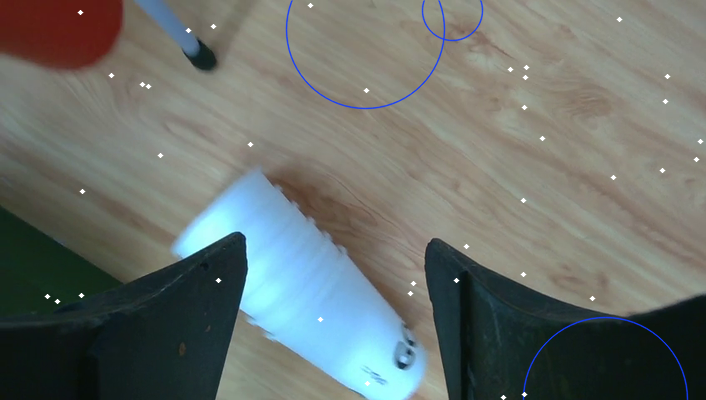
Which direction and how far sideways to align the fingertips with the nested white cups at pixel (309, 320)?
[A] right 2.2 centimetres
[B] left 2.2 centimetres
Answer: B
